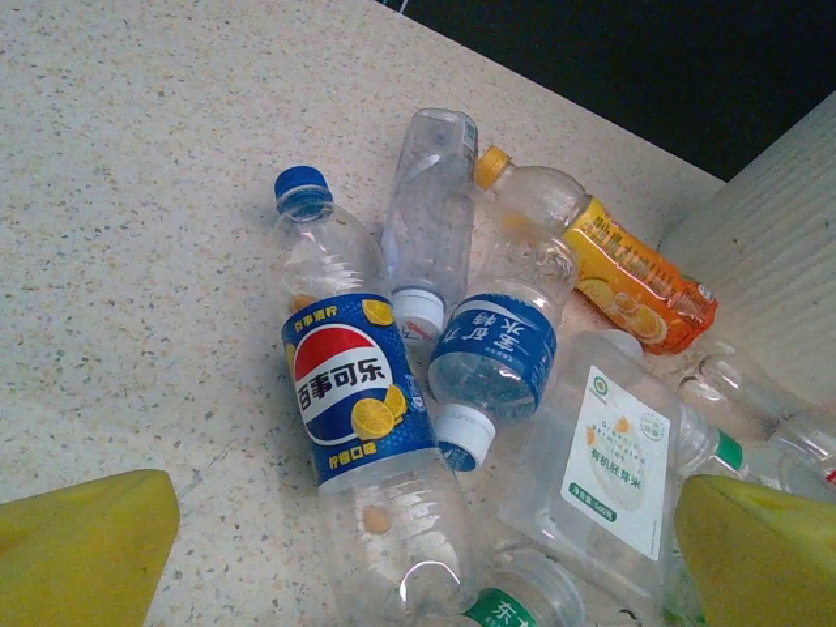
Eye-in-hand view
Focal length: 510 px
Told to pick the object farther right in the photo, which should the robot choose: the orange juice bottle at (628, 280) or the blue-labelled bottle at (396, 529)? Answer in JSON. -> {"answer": "the orange juice bottle"}
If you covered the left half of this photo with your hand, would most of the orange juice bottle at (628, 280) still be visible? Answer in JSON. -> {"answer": "yes"}
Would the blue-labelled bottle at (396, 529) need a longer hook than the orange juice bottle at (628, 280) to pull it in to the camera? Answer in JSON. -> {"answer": "no"}
